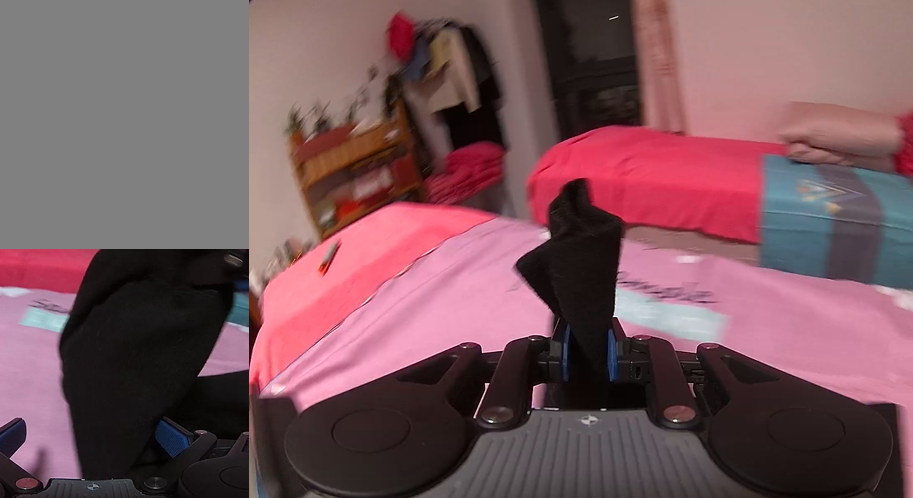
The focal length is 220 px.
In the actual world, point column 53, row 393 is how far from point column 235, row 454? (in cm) 19.3
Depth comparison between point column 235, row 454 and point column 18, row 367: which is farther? point column 18, row 367
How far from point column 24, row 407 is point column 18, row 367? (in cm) 6.4
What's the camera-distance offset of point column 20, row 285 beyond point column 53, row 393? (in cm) 51.3
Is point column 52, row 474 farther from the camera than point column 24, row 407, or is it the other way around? point column 24, row 407
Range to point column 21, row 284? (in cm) 73.7
